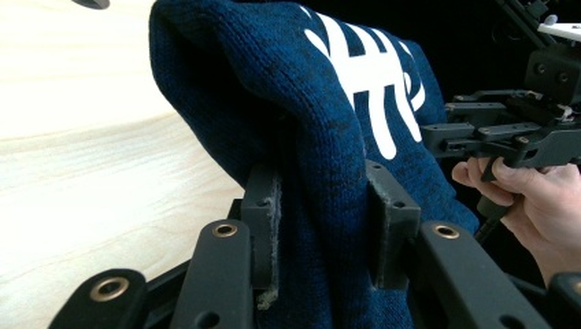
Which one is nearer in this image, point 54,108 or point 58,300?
point 58,300

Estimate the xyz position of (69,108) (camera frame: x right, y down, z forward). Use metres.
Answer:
(-0.178, -0.045, 0.236)

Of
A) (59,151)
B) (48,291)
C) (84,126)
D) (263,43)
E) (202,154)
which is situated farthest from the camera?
(202,154)

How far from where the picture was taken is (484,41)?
105.8cm

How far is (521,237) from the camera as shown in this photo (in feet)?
0.922

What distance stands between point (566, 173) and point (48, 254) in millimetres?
368

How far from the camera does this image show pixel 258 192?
81mm

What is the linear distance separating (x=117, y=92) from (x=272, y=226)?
0.265 meters

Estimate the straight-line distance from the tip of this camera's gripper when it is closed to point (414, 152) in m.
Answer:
0.094

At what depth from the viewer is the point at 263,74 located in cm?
7.5

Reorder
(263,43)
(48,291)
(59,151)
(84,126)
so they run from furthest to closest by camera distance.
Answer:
(84,126)
(59,151)
(48,291)
(263,43)

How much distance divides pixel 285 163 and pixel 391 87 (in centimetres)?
10.5

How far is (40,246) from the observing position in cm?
17.8

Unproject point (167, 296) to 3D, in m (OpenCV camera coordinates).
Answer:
(-0.027, 0.029, 0.064)

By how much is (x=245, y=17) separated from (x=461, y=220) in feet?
0.675

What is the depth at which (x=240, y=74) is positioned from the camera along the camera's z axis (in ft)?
0.254

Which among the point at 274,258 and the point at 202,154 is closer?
the point at 274,258

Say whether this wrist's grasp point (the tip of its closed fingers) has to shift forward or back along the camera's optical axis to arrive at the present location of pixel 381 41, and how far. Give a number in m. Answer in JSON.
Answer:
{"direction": "forward", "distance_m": 0.058}

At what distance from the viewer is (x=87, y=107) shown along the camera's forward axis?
0.247 m

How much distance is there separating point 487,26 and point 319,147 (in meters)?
1.287

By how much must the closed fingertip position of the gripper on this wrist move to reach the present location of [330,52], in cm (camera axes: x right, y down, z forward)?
(0.6, -5.1, 0.2)

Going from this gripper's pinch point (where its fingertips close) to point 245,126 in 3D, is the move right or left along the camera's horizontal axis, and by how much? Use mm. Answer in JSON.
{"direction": "left", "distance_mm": 24}

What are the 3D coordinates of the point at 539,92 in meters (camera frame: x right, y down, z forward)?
(0.199, -0.058, 0.237)

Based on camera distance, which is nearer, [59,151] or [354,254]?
[354,254]

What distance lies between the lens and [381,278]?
0.079m

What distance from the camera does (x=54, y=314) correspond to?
6.53 inches

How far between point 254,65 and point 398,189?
5.0 centimetres
